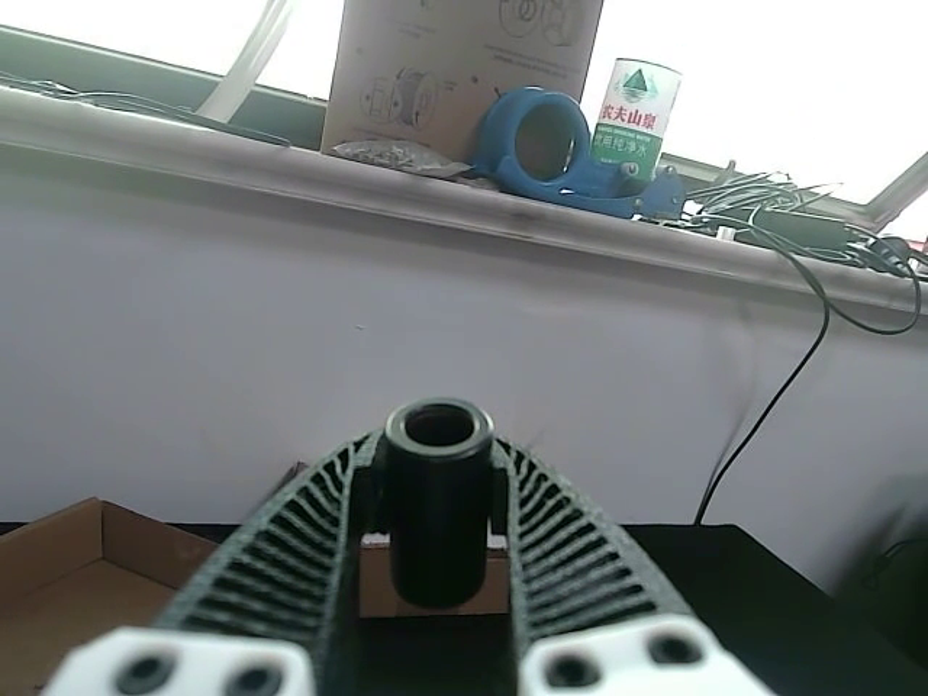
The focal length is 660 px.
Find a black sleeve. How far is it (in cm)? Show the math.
Pixel: (437, 499)
Endpoints: (429, 608), (434, 399)
Size in pixels = √((434 − 429)² + (608 − 399)²) = 209 px
True size ≈ 4.2 cm
Depth = focal length × true size ÷ size in pixels = 660 × 4.2 ÷ 209 = 13.3 cm
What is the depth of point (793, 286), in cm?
59.0
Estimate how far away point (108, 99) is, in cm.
41.3
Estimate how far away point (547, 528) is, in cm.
10.3
